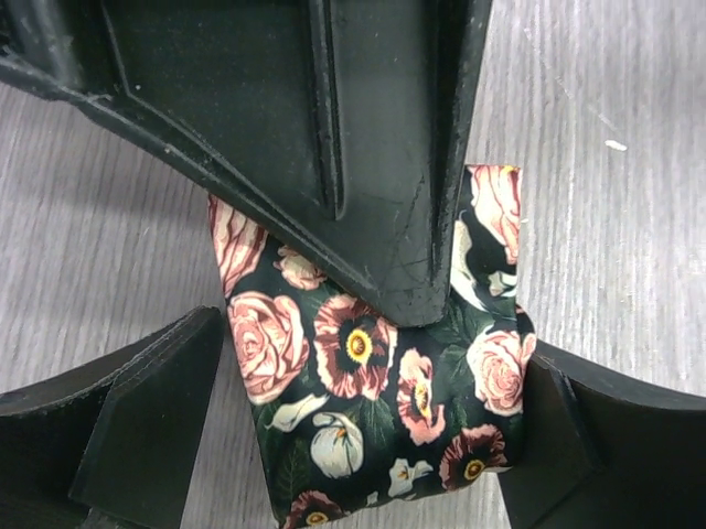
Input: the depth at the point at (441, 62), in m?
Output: 0.068 metres
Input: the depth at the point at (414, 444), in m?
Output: 0.093 metres
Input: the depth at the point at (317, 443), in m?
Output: 0.090 metres
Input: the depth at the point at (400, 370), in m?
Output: 0.095 metres
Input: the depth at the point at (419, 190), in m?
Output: 0.082 metres
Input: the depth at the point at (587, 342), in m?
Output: 0.166 metres
